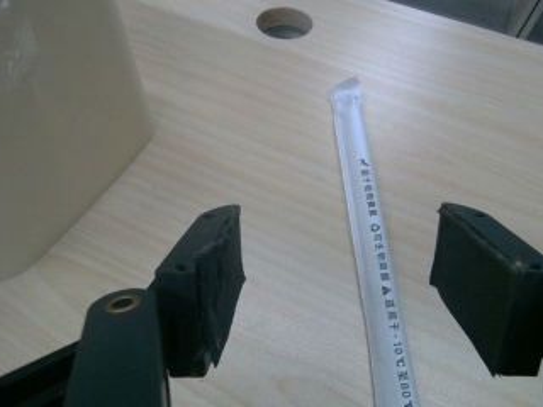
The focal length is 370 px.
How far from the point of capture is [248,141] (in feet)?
0.823

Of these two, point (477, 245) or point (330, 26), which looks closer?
point (477, 245)

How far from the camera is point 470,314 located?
0.256 ft

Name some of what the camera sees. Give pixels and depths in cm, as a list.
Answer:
- wrapped straw [370,229]: 20.0 cm
- table [470,102]: 27.1 cm

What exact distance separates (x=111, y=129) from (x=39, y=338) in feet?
0.365

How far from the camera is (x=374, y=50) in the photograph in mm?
306

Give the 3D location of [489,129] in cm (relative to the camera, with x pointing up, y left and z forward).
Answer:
(5.4, -16.0, 25.6)

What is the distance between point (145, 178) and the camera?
0.774ft

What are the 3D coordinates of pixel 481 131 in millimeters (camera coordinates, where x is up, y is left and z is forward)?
(53, -153, 255)

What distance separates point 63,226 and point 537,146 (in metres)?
0.310

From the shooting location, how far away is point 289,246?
209 mm

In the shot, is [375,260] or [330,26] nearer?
[375,260]

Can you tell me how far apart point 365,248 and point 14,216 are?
0.565 ft

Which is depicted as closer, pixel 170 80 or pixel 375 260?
pixel 375 260

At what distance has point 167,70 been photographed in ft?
0.954

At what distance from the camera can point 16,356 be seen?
182mm

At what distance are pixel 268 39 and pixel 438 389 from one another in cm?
28.1

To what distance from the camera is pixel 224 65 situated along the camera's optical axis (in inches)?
11.58
